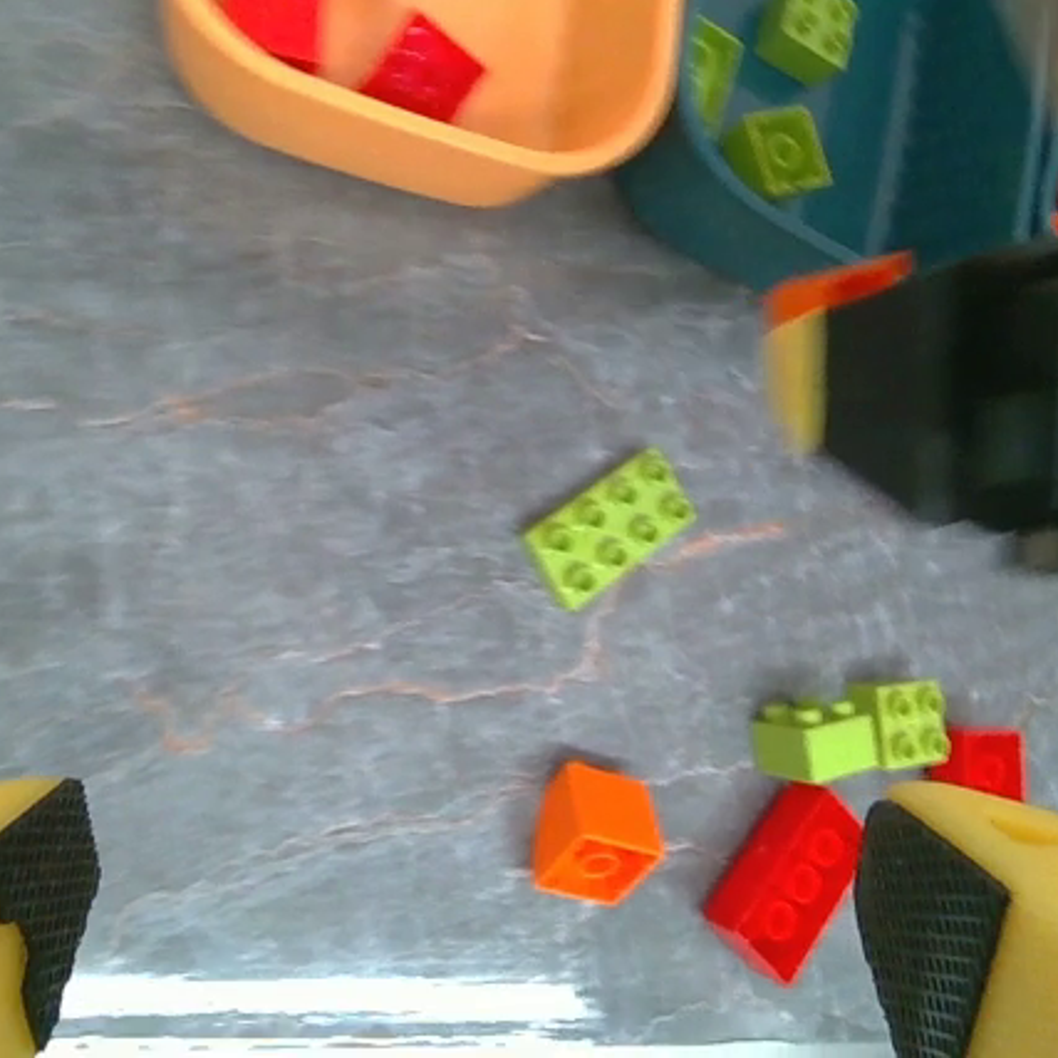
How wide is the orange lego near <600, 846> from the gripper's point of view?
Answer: 4.1 centimeters.
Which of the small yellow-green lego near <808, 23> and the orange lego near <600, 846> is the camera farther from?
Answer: The small yellow-green lego.
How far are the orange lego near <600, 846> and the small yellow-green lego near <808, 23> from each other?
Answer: 33.0 centimeters.
